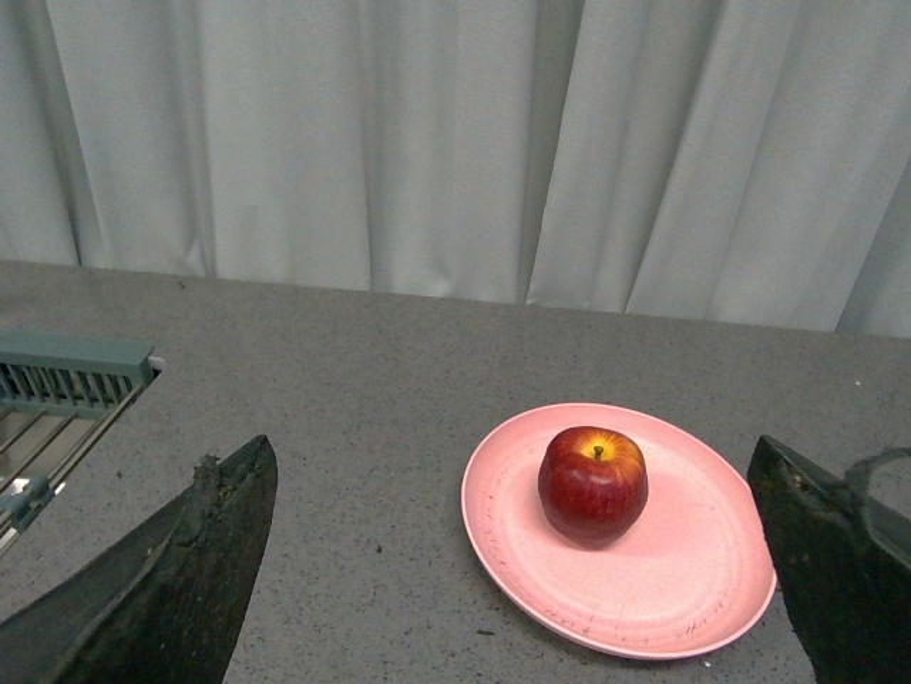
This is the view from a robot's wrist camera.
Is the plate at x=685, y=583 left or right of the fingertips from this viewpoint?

Right

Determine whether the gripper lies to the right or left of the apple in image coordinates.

Left

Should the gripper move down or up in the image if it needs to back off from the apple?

Up

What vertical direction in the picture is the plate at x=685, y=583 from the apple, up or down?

Down

